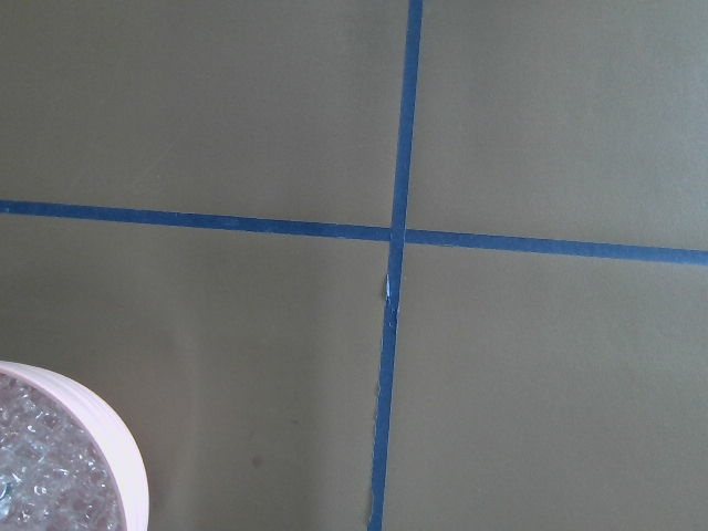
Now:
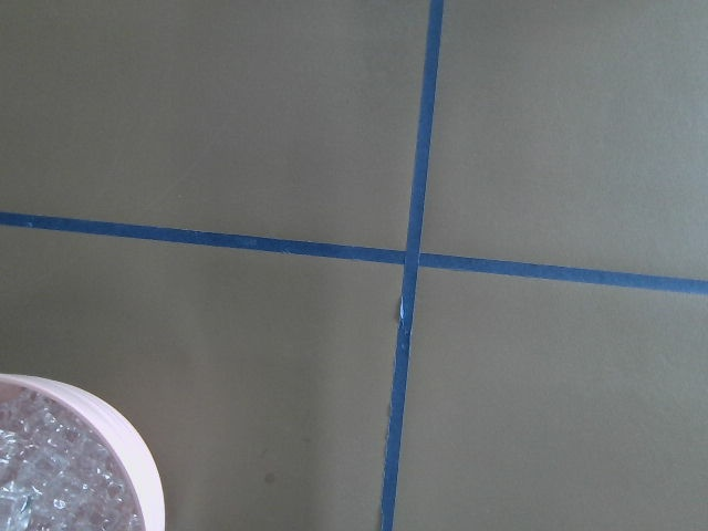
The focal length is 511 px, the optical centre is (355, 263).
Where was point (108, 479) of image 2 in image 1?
[91, 465]
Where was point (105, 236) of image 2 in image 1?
[84, 219]
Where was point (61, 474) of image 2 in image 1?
[42, 460]
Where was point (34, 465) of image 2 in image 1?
[14, 452]
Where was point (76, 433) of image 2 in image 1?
[57, 419]
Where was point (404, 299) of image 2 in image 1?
[390, 276]
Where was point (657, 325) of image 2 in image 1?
[650, 298]
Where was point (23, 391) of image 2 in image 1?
[2, 377]
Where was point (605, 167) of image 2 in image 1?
[594, 137]
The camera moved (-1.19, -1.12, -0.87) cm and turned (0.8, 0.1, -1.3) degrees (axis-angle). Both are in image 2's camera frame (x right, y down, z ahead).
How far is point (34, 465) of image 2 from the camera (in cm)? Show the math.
Same point in image 1: (14, 452)
Lens distortion: small
Corrected for the turn = (14, 452) rotated by (-0.8, -0.1, 1.3) degrees = (7, 453)
Disparity in x = 7 − 34 = -27 px
Pixels from centre = 7 − 355 = -348 px
Depth = (focal length × move right − pixels from centre × move ahead) ÷ disparity = (511 × (-1.19) − (-348) × (-0.87)) ÷ (-27) = (-608.09 − 302.76) ÷ (-27) = -910.85 ÷ (-27) = 33.7 cm
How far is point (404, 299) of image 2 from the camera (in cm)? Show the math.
Same point in image 1: (390, 276)
Lens distortion: small
Corrected for the turn = (390, 276) rotated by (-0.8, -0.1, 1.3) degrees = (389, 284)
Disparity in x = 389 − 404 = -15 px
Pixels from centre = 389 − 355 = 34 px
Depth = (focal length × move right − pixels from centre × move ahead) ÷ disparity = (511 × (-1.19) − 34 × (-0.87)) ÷ (-15) = (-608.09 − (-29.58)) ÷ (-15) = -578.51 ÷ (-15) = 38.6 cm
